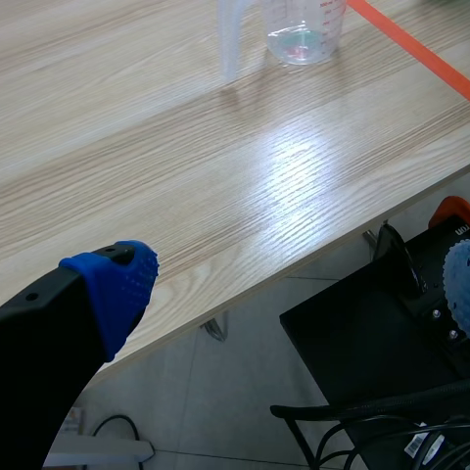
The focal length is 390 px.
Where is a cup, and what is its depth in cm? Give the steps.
Location: (303, 27)
Opposite edges: (266, 32), (340, 32)
Size in pixels = 340 − 266 = 74 px
True size ≈ 7.1 cm
Distance from the camera = focal length × true size ÷ size in pixels = 390 × 7.1 ÷ 74 = 37.4 cm
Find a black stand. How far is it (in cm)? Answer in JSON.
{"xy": [396, 344], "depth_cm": 47.1}
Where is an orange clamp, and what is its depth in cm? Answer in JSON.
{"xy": [464, 214], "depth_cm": 52.7}
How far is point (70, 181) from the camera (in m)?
0.333
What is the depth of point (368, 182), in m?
0.314
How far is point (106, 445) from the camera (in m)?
0.665
